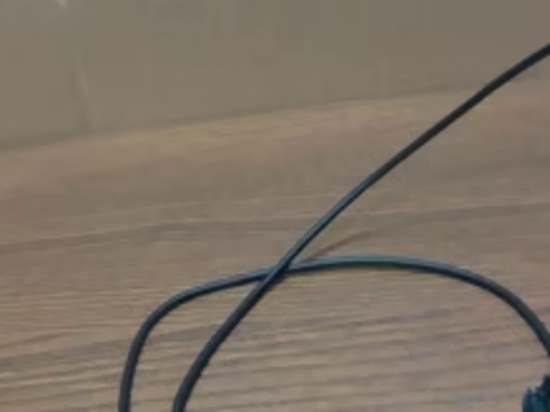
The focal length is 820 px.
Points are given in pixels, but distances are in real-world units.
The spot at pixel (506, 164) lies at a distance from the spot at pixel (307, 207) of about 0.120 m.
Measured from the camera, the closer of the spot at pixel (355, 192) and the spot at pixel (187, 101) is the spot at pixel (355, 192).
Going straight from the spot at pixel (192, 277) to the spot at pixel (187, 101) covers 0.217 m.
Comparing the spot at pixel (3, 76) with the spot at pixel (506, 164), the nearer to the camera is the spot at pixel (506, 164).
Relative to the camera, the spot at pixel (154, 262) sits at a depth of 0.471 m.
The spot at pixel (192, 277) sits 0.454 m from the camera.
The distance from the camera to the spot at pixel (307, 207) is 0.504 m.
The spot at pixel (355, 192) and the spot at pixel (3, 76) sit about 0.303 m from each other.
